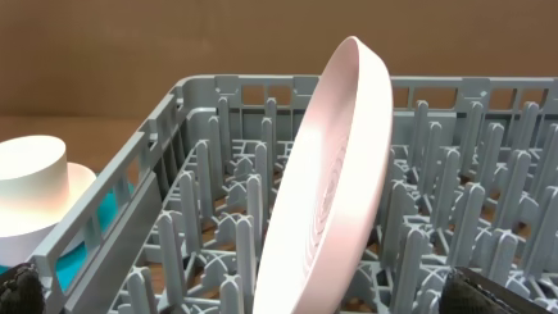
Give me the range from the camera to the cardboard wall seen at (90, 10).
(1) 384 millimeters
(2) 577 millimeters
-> 2
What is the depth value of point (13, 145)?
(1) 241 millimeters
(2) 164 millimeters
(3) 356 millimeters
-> 3
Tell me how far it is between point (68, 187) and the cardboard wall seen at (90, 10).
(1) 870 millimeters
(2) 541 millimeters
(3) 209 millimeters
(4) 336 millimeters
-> 4
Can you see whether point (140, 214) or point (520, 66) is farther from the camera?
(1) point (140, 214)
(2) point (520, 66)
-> 2
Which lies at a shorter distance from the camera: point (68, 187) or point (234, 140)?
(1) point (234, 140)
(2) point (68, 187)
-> 2
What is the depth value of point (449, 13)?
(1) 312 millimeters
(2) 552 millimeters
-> 2
